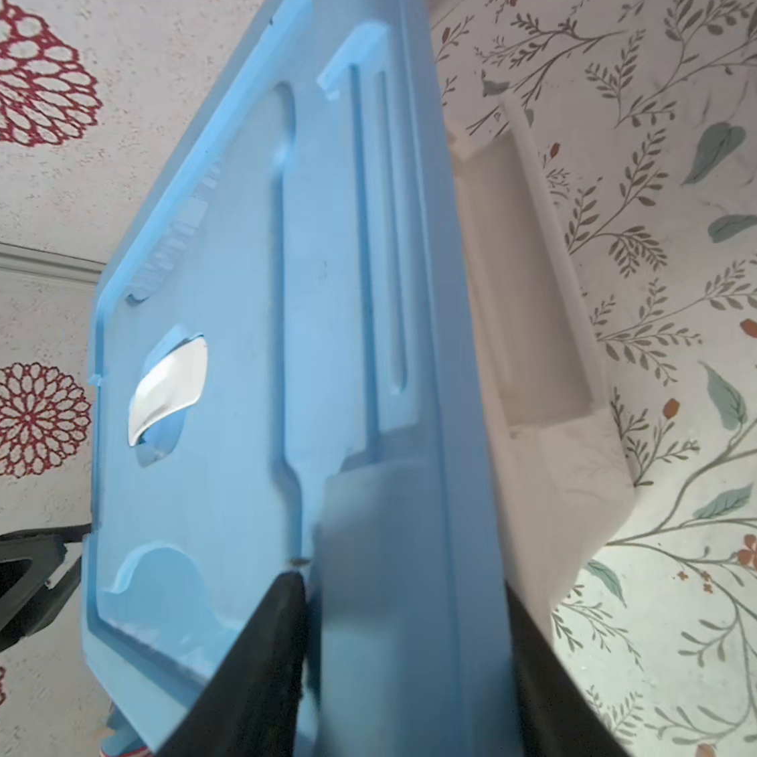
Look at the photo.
approach-axis distance from the jaw tips to the blue lid at pixel (287,259): 58 millimeters
gripper-frame in-plane gripper move to the blue lid at pixel (287,259): Left: 27 millimeters, up: 52 millimeters
